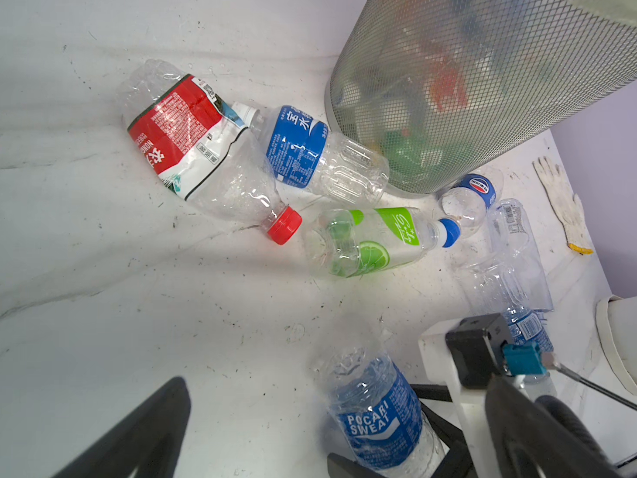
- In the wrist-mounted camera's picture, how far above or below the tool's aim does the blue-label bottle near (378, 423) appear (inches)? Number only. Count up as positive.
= -5.0
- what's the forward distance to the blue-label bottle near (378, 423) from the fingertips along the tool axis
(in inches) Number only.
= 2.8
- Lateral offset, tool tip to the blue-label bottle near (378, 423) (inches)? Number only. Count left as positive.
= -1.1
